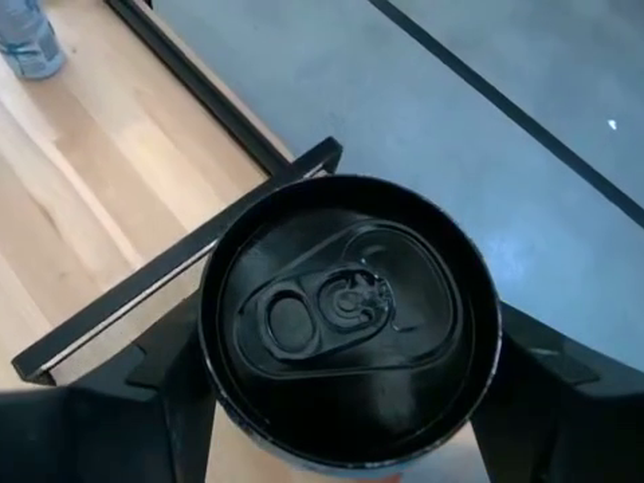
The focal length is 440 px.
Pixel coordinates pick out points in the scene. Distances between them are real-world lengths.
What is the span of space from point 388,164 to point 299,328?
4.695 feet

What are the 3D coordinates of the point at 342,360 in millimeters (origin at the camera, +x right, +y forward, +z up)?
(4, 85, -23)

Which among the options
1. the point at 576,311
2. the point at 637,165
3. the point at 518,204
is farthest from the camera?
the point at 637,165

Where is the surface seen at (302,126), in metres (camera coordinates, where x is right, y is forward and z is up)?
(-0.069, 1.476, 0.388)

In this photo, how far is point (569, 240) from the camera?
1.486 m

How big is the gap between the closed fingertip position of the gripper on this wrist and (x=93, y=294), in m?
0.334

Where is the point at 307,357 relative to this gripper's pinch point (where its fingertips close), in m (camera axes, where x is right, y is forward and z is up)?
(-0.006, -0.027, -0.003)

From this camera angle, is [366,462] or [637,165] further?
[637,165]

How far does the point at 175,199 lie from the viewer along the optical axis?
418 mm

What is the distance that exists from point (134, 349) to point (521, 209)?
1590 mm

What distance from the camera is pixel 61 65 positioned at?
1.475 feet

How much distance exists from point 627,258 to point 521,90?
711 millimetres

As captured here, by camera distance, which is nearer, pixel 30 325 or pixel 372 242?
pixel 372 242

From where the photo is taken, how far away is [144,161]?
42.9cm

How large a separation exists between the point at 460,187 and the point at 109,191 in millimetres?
1273

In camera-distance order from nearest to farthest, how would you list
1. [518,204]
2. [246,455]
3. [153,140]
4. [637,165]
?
[246,455]
[153,140]
[518,204]
[637,165]

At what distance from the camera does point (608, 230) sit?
1.531m

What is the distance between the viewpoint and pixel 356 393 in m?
0.083

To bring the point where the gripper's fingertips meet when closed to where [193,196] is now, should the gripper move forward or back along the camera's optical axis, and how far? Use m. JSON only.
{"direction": "forward", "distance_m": 0.313}

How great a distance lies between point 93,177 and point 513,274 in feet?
4.229

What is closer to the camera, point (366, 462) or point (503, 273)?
point (366, 462)

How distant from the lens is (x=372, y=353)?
85mm

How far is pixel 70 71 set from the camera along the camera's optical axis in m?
0.454

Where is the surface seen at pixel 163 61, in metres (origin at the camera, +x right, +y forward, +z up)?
(-0.178, 0.474, 0.202)

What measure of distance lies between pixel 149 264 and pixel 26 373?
7.2cm

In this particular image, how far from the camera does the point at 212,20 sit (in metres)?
1.602

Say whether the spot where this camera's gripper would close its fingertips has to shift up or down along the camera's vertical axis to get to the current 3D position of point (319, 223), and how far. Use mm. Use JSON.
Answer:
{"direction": "up", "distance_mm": 23}
